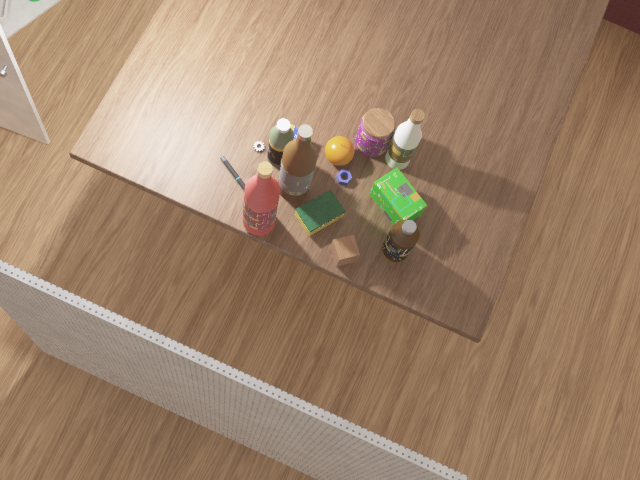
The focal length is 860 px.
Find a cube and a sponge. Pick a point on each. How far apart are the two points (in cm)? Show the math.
Cube: pixel (345, 250), depth ≈ 195.5 cm
Sponge: pixel (319, 212), depth ≈ 199.6 cm
Gap in the image plane ≈ 10.6 cm
Depth gap = 199.6 - 195.5 = 4.1 cm
Total distance = √(gap in the image plane² + depth gap²) = √(10.6² + 4.1²) = 11.4 cm
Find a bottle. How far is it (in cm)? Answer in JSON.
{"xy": [279, 141], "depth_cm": 193.7}
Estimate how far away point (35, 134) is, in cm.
271.7
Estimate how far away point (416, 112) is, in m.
1.886
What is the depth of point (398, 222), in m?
1.921
